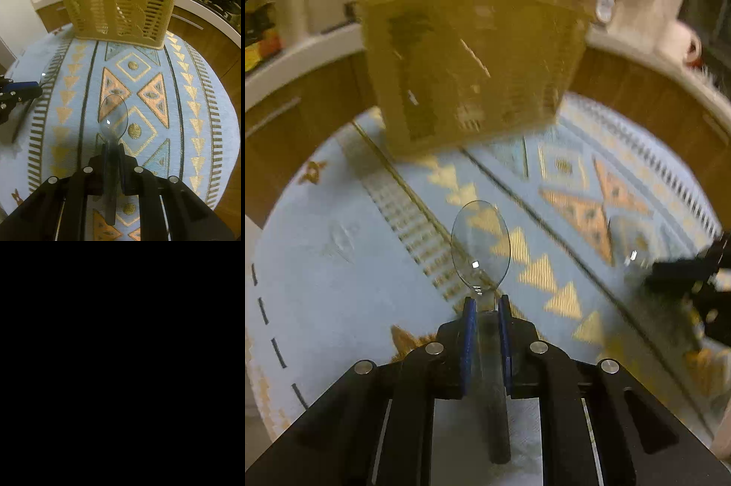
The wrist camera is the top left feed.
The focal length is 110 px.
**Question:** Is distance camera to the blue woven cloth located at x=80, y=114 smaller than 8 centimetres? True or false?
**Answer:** False

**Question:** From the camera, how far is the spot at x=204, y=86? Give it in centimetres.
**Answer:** Approximately 15.7 centimetres

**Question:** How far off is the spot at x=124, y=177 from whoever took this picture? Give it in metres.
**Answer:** Approximately 0.074 metres

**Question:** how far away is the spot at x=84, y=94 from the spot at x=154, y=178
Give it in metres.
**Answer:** Approximately 0.134 metres

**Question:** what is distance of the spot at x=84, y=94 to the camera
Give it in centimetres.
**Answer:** Approximately 15.1 centimetres

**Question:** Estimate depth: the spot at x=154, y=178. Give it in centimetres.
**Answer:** Approximately 6.8 centimetres

